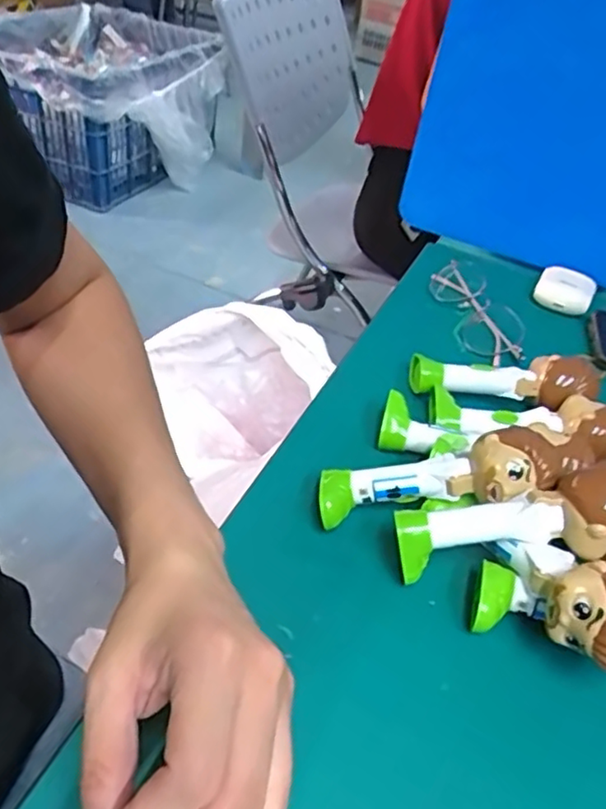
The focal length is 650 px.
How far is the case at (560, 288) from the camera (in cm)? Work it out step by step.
Endpoints: (538, 279), (592, 302)
Real span: about 5.1 cm
Span in the image = sqrt((592 - 538)^2 + (302 - 279)^2) = 59 px
Depth = focal length * real span / span in the image = 650 * 5.1 / 59 = 56.2 cm
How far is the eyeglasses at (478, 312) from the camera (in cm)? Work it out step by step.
Endpoints: (433, 273), (520, 362)
Real span: about 10.3 cm
Span in the image = sqrt((520 - 433)^2 + (362 - 273)^2) = 124 px
Depth = focal length * real span / span in the image = 650 * 10.3 / 124 = 54.0 cm
